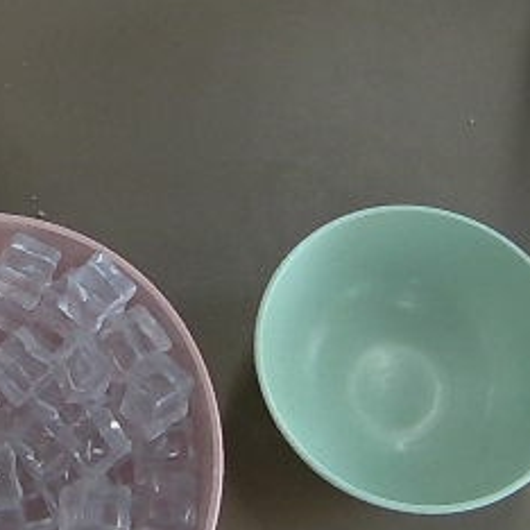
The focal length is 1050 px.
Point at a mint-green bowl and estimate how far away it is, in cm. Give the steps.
Pixel: (415, 347)
Endpoints: (382, 503), (454, 213)
Size in pixels = √((454 - 382)² + (503 - 213)²) = 299 px
Physical size ≈ 13.0 cm
Distance = focal length × physical size / size in pixels = 1050 × 13.0 / 299 = 45.7 cm
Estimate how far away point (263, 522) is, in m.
0.471
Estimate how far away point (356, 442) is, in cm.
46.8
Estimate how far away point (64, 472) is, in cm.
43.0
